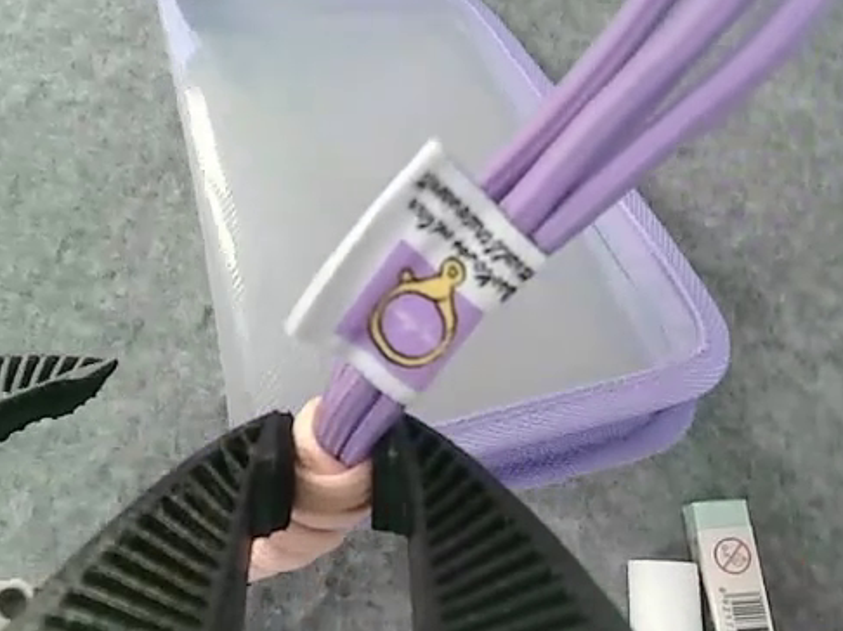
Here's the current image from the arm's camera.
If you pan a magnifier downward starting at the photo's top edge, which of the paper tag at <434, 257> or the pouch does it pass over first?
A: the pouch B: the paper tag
A
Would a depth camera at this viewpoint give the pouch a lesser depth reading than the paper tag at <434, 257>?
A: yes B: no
B
